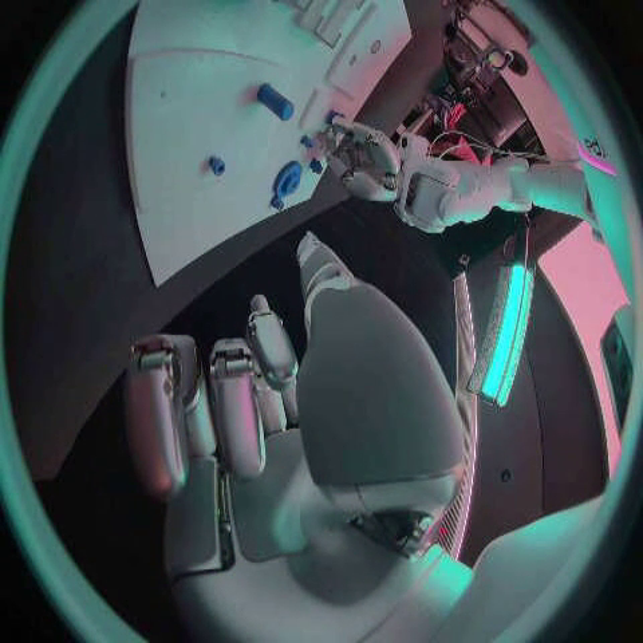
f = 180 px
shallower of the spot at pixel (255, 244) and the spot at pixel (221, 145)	The spot at pixel (221, 145).
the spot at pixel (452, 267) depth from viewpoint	226.7 centimetres.
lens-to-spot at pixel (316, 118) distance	20.0 centimetres.
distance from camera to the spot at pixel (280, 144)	19.9 centimetres.
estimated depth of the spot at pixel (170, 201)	12.6 centimetres.
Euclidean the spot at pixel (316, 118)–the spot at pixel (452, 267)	297.2 centimetres.
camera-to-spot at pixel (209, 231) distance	21.5 centimetres.
